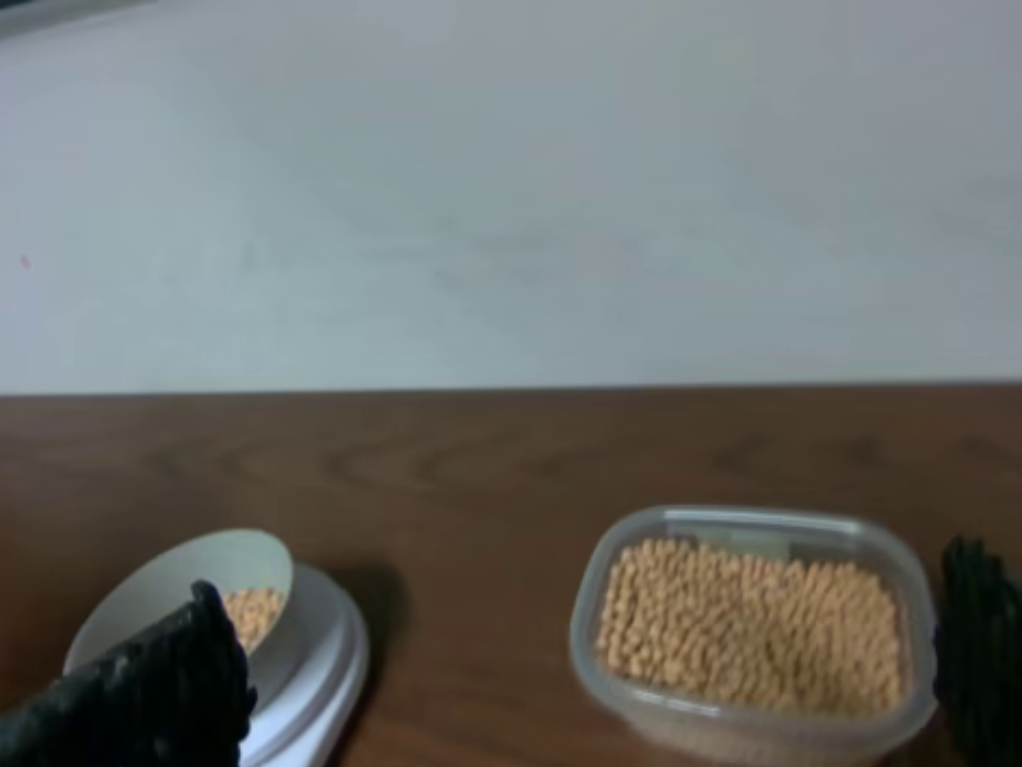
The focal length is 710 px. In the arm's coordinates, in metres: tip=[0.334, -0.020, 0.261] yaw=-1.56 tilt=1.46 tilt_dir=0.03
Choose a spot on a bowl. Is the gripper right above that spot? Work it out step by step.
Bowl: at (826, 746)
Where the gripper would land: below the image
Offset right in the image ≈ 0.069 m
Offset up in the image ≈ 0.098 m
Image right, in the arm's axes = (cos(yaw), sin(yaw)) = (cos(-1.56), sin(-1.56)) = (0.011, -1.000)
Image up, in the arm's axes = (-sin(yaw), cos(yaw)) = (1.000, 0.011)
Move = offset right · image right + offset up · image up = 0.069 · (0.011, -1.000) + 0.098 · (1.000, 0.011) = (0.099, -0.068) m
New position = tip + move = (0.334, -0.020) + (0.099, -0.068) = (0.433, -0.088) m
Length of the move = √(0.099² + (-0.068)²) = 0.120 m
Lined up (within 0.02 m)? 0.120 ≥ 0.02, so no
